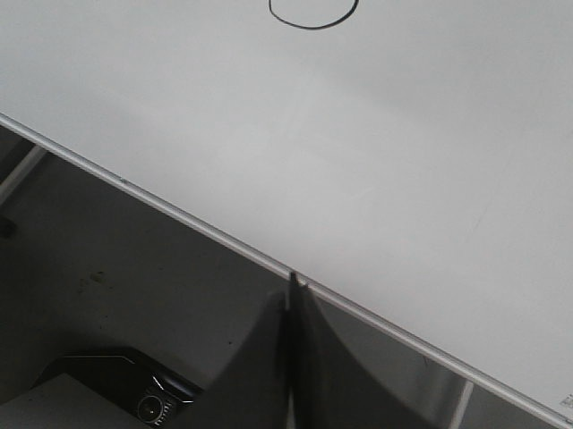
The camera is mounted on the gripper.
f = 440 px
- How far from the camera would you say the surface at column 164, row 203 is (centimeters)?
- 50.8 cm.
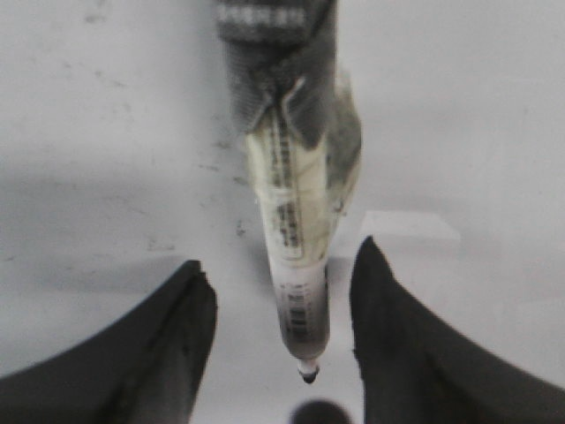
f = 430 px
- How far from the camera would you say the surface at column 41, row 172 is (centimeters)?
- 11.8 cm.
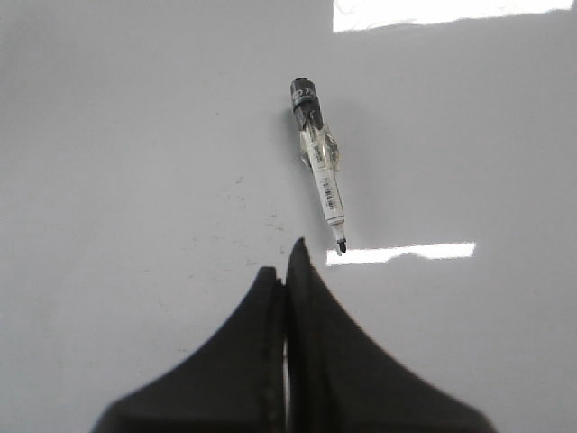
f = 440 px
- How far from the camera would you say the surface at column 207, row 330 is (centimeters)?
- 33.2 cm.
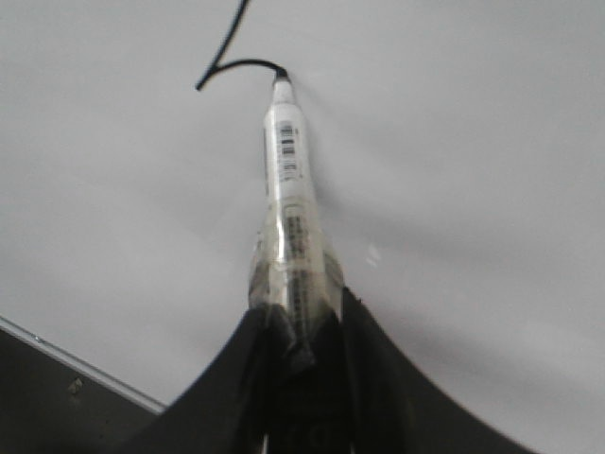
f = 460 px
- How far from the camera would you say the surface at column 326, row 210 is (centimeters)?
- 21.0 cm.
